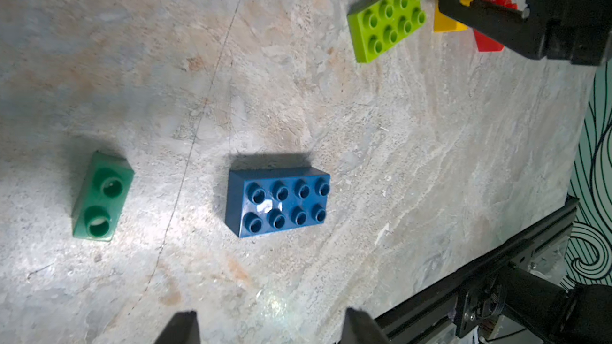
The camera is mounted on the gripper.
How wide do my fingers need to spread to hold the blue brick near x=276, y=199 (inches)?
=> 1.3
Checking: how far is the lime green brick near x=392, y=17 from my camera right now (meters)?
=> 0.210
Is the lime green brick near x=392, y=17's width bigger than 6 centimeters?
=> No.
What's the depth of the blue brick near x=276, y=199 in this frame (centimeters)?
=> 17.8
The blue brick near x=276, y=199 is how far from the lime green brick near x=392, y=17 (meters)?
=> 0.137
